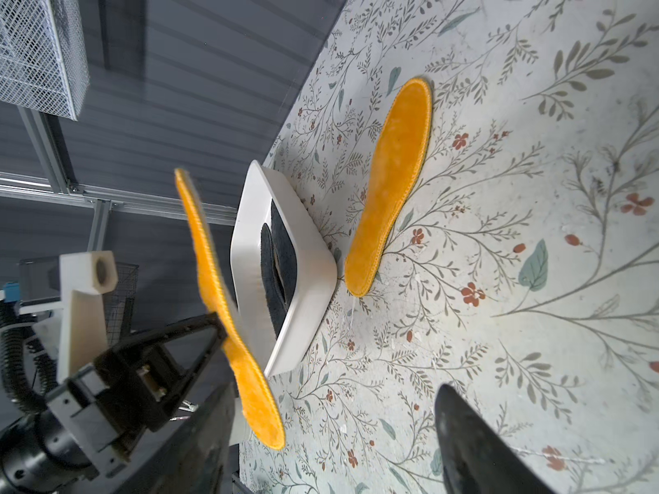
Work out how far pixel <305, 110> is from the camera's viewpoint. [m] Approx. 0.534 metres
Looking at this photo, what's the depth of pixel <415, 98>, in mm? Approx. 282 millimetres
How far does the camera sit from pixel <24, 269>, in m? Approx. 0.188 metres
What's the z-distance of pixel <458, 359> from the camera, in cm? Approx. 23.2 centimetres
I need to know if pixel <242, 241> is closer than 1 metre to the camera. Yes
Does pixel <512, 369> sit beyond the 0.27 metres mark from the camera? No
